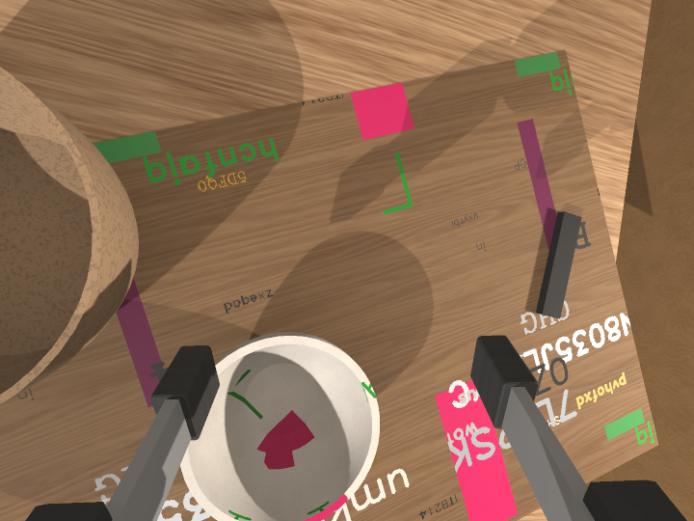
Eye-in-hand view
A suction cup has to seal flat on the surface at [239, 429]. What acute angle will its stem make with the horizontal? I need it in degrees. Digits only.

48

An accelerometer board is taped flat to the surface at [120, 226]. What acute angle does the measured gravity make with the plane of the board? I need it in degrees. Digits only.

3

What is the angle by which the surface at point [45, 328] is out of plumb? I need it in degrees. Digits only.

90

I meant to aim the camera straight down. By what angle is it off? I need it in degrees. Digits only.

13

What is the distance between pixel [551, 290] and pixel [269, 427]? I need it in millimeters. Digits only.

196

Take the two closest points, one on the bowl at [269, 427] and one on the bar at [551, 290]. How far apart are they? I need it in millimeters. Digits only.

132

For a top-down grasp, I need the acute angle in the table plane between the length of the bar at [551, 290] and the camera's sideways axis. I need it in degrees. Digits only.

76

